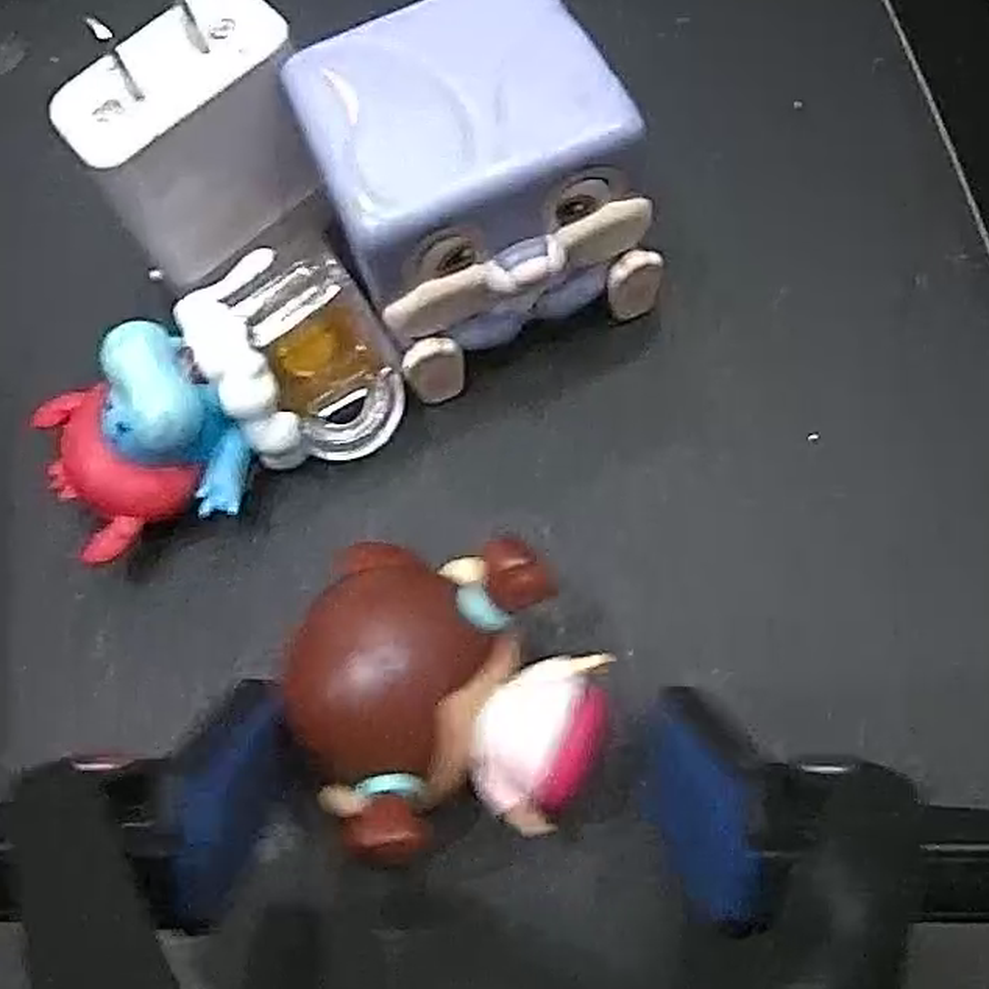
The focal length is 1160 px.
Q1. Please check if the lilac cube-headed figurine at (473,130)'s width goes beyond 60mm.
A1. No.

